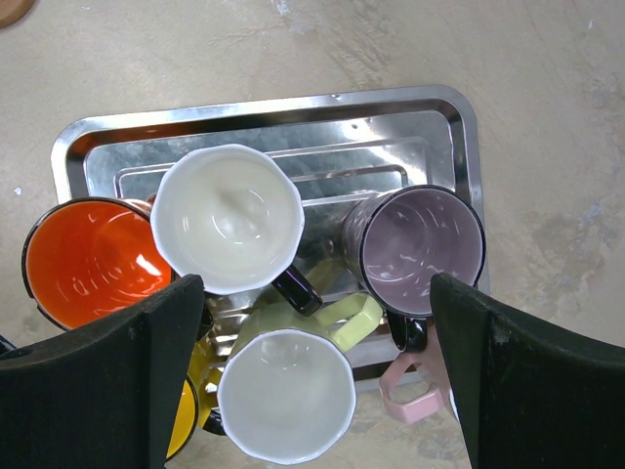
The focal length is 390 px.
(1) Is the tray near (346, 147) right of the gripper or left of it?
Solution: Right.
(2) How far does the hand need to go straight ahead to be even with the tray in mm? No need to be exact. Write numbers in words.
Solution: One hundred eighty-nine millimetres.
